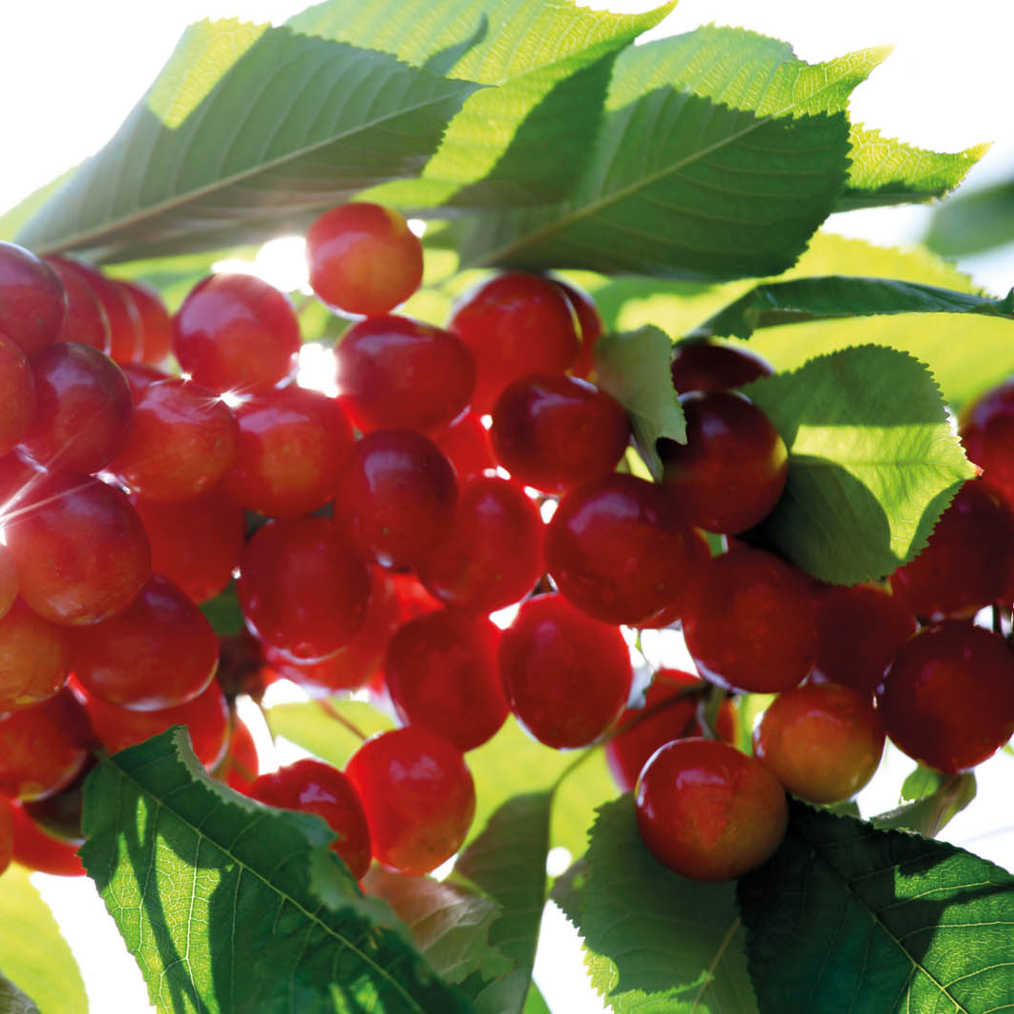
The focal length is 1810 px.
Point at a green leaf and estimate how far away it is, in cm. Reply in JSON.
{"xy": [244, 143], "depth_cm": 31.4}
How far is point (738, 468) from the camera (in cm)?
28.7
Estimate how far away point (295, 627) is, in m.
0.294
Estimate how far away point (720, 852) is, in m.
0.286
